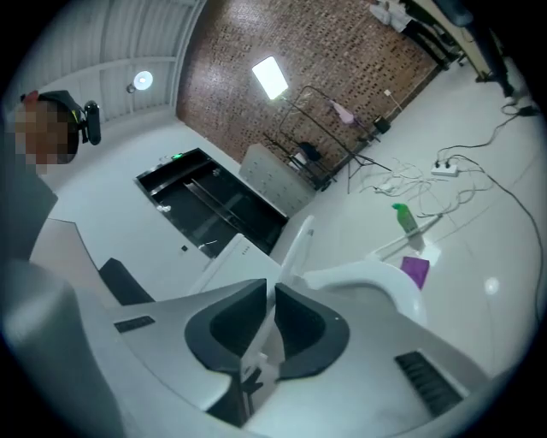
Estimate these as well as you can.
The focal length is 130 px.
Compare the depth of the spot at pixel <195, 231> and the spot at pixel <273, 149>. Which is farther?
(A) the spot at pixel <273, 149>
(B) the spot at pixel <195, 231>
A
Which object lies further away from the lens, the spot at pixel <185, 275> or the spot at pixel <203, 156>?
(A) the spot at pixel <203, 156>
(B) the spot at pixel <185, 275>
A
At what distance from the camera does the spot at pixel <150, 234> appear?
(A) 0.47 metres
(B) 0.91 metres
(C) 1.76 metres
C
In this picture, how far from the camera is the spot at pixel <286, 113>?
(A) 4.77 metres
(B) 2.21 metres
(C) 1.02 metres
B
Estimate the distance between the camera and the spot at pixel <369, 206>.
(A) 0.57 metres
(B) 0.98 metres
B
